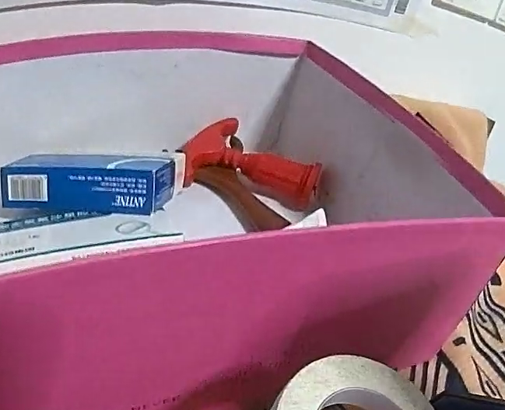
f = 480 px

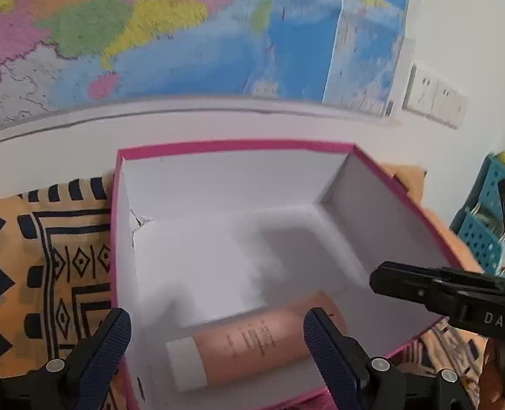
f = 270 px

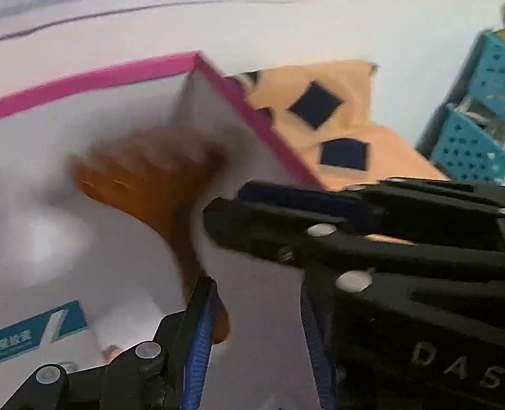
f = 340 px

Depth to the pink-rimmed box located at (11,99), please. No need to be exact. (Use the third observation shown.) About 0.15 m.
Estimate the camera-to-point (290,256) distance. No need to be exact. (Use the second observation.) Approximately 0.31 m.
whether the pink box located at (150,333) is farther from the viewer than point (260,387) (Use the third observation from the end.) No.
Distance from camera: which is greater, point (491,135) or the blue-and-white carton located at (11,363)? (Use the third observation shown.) That's point (491,135).
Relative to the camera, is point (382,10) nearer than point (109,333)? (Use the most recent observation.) No.
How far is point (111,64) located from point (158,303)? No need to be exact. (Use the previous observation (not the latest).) Best guess: 0.25 m.
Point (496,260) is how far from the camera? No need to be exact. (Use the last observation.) 0.07 m from the camera.
